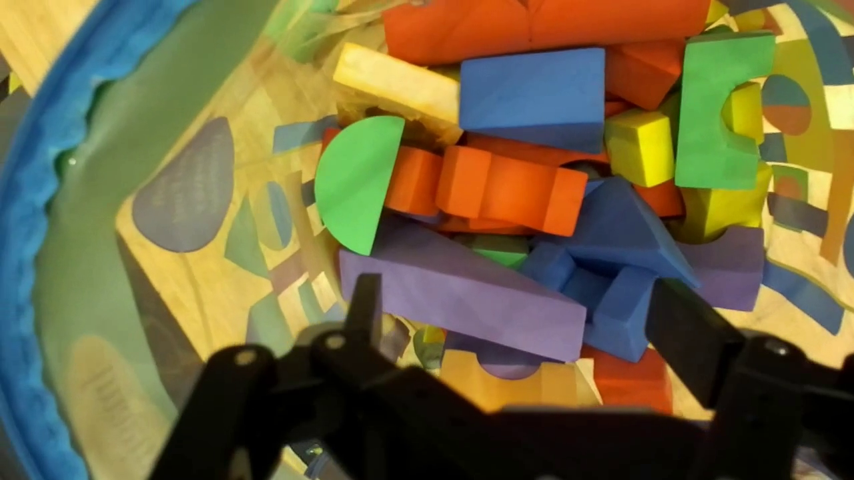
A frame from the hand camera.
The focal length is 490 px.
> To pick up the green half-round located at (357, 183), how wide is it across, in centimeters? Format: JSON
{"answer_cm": 4.0}
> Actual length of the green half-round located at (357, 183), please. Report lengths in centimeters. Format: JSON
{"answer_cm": 7.0}
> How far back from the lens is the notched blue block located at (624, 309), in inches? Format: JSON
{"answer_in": 10.1}
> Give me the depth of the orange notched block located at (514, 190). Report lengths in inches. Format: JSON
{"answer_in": 11.0}
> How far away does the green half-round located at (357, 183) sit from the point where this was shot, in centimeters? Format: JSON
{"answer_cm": 27.2}
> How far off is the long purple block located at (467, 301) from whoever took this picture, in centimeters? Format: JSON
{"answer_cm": 28.5}
